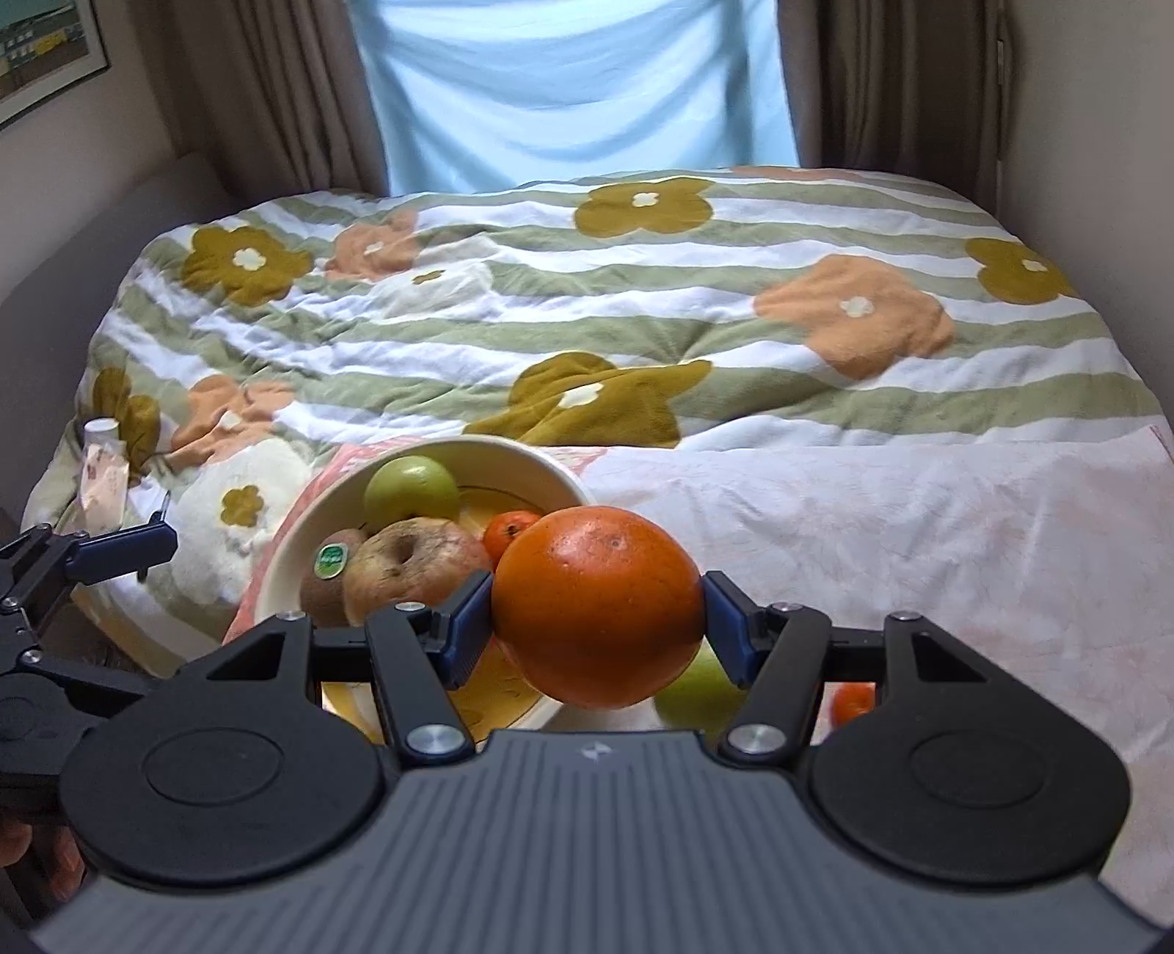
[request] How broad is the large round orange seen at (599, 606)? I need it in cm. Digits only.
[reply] 5.0
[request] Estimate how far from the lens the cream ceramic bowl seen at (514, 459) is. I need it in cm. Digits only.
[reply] 30.7
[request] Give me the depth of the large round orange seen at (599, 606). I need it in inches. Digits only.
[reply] 4.6
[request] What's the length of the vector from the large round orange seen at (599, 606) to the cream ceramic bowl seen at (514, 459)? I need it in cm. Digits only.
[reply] 19.9
